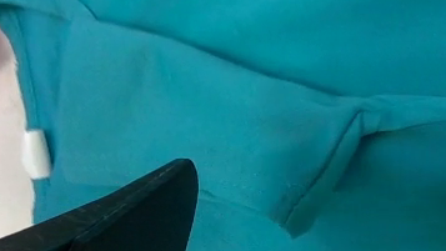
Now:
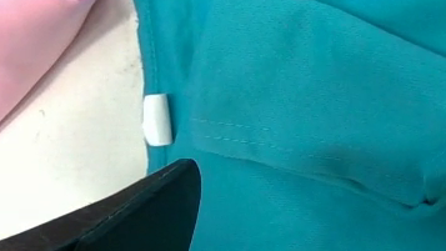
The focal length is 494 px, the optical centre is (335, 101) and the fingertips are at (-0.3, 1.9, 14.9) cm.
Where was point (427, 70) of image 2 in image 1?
[253, 88]
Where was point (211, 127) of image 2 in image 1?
[78, 159]
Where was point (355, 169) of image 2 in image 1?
[204, 182]
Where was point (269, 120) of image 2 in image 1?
[128, 148]
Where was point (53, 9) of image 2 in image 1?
out of view
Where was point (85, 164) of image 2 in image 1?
out of view
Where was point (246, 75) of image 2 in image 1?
[104, 108]
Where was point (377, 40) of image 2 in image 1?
[210, 65]
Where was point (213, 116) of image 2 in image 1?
[77, 149]
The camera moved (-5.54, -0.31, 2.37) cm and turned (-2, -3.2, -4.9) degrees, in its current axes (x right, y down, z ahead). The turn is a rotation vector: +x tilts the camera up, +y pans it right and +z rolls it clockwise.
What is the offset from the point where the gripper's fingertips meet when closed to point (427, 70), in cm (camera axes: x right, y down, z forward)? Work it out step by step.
Match in image 1: (253, 88)
Lens distortion: small
With the camera's turn undone = (253, 88) rotated by (2, 3.2, 4.9) degrees = (283, 65)
Disparity in x = 283 - 427 = -144 px
Pixels from centre = 283 - 335 = -52 px
Depth = (focal length * move right - pixels from centre * move ahead) / disparity = (494 * (-5.54) - (-52) * 2.37) / (-144) = (-2736.76 - (-123.24)) / (-144) = -2613.52 / (-144) = 18.1 cm
Right of the camera = (x - centre x) * depth / focal length = (427 - 335) * 18.1 / 494 = 3.4 cm
Down from the camera = (y - centre y) * depth / focal length = (70 - 101) * 18.1 / 494 = -1.1 cm
From the fingertips = (right, down, depth) - fingertips = (3.4, -1.1, 18.1) - (-0.3, 1.9, 14.9) = (3.7, -3.0, 3.2) cm
Would closing now pinch that exact spot? no
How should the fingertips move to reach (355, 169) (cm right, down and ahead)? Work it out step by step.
Match in image 1: (204, 182)
Lens distortion: small
With the camera's turn undone = (204, 182) rotated by (2, 3.2, 4.9) degrees = (228, 153)
Disparity in x = 228 - 355 = -127 px
Pixels from centre = 228 - 335 = -107 px
Depth = (focal length * move right - pixels from centre * move ahead) / disparity = (494 * (-5.54) - (-107) * 2.37) / (-127) = (-2736.76 - (-253.59)) / (-127) = -2483.17 / (-127) = 19.6 cm
Right of the camera = (x - centre x) * depth / focal length = (355 - 335) * 19.6 / 494 = 0.8 cm
Down from the camera = (y - centre y) * depth / focal length = (169 - 101) * 19.6 / 494 = 2.7 cm
From the fingertips = (right, down, depth) - fingertips = (0.8, 2.7, 19.6) - (-0.3, 1.9, 14.9) = (1.1, 0.8, 4.7) cm
Would closing now pinch that exact spot? no
